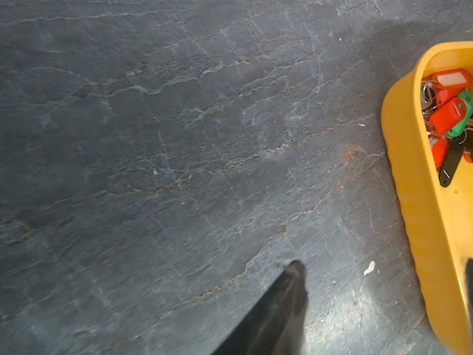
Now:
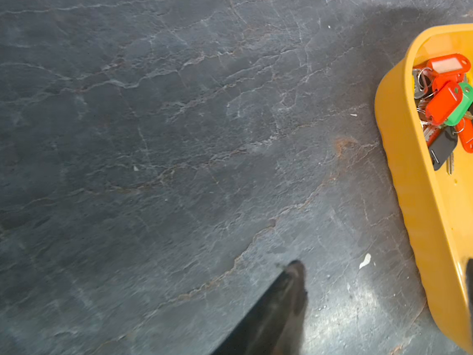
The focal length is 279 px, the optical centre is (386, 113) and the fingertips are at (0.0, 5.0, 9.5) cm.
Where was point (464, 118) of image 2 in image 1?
[466, 130]
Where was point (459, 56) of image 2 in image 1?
[463, 71]
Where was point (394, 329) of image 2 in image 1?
[396, 336]
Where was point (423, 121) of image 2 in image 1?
[428, 131]
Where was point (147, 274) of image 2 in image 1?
[163, 276]
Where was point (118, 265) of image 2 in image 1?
[136, 266]
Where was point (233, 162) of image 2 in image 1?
[247, 169]
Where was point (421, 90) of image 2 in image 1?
[426, 102]
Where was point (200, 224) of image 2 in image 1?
[214, 227]
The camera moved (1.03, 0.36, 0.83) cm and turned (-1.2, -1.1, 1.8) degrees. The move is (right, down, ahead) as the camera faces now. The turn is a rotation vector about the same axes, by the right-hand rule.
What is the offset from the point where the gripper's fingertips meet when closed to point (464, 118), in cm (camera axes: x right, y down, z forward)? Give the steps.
In image 1: (466, 130)
Lens distortion: small
With the camera's turn undone = (466, 130) rotated by (1.2, 1.1, -1.8) degrees = (472, 122)
Shift in x = 472 - 464 = 8 px, too small to triangulate
Depth ~ 28.5 cm
Right of the camera = (x - centre x) * depth / focal length = (464 - 386) * 28.5 / 279 = 8.0 cm
Down from the camera = (y - centre y) * depth / focal length = (118 - 113) * 28.5 / 279 = 0.5 cm
From the fingertips = (right, down, depth) - fingertips = (8.0, 0.5, 28.5) - (0.0, 5.0, 9.5) = (8.0, -4.5, 19.0) cm
Between the fingers? no
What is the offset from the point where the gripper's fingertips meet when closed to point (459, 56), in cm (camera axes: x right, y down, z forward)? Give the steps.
In image 1: (463, 71)
Lens distortion: small
With the camera's turn undone = (463, 71) rotated by (1.2, 1.1, -1.8) degrees = (468, 62)
Shift in x = 468 - 459 = 9 px, too small to triangulate
Depth ~ 27.5 cm
Right of the camera ~ 7.1 cm
Down from the camera ~ -5.2 cm
From the fingertips = (right, down, depth) - fingertips = (7.1, -5.2, 27.5) - (0.0, 5.0, 9.5) = (7.1, -10.2, 18.0) cm
Between the fingers? no
